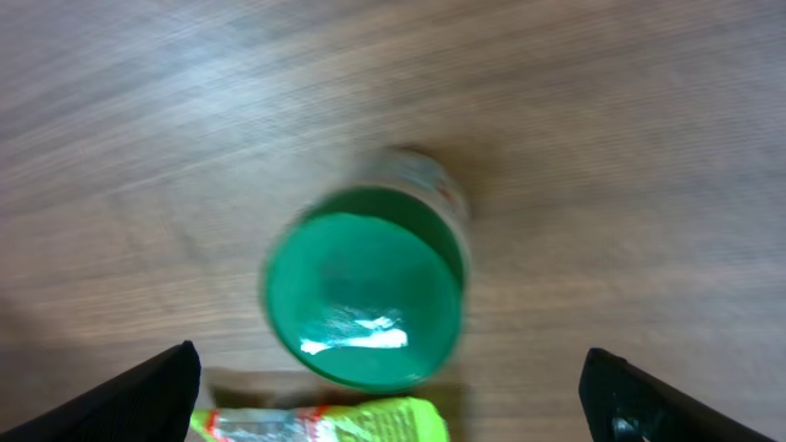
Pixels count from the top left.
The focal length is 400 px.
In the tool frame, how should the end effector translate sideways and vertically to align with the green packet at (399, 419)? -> You'd move 0.6 centimeters to the right and 13.1 centimeters down.
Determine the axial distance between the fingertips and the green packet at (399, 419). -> 9.0 centimeters from the fingertips.
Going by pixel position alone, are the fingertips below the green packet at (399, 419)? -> No.
